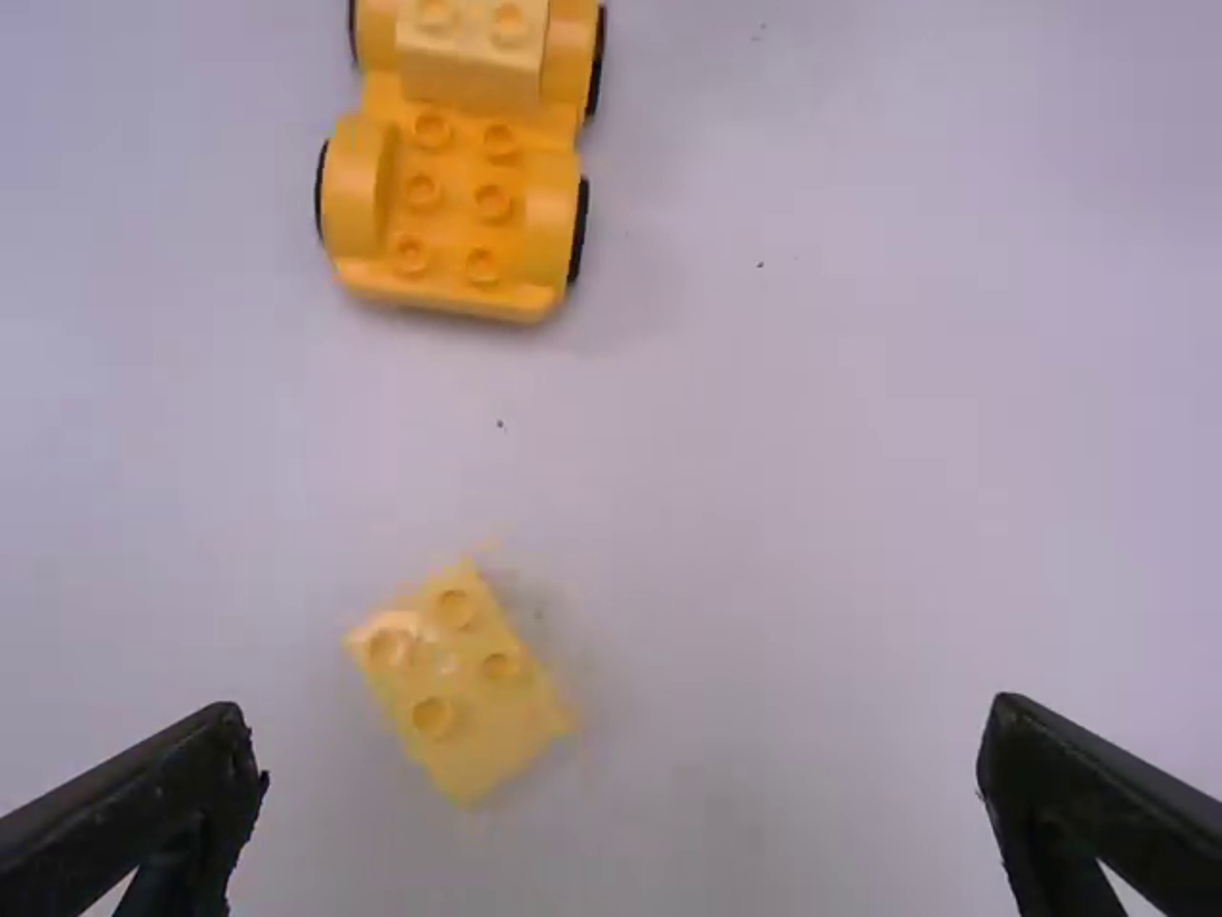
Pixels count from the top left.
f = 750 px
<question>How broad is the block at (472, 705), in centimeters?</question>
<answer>Around 3.1 cm.</answer>
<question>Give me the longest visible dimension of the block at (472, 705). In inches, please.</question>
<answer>Around 1.8 in.</answer>
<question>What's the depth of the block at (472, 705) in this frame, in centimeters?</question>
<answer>Around 15.9 cm.</answer>
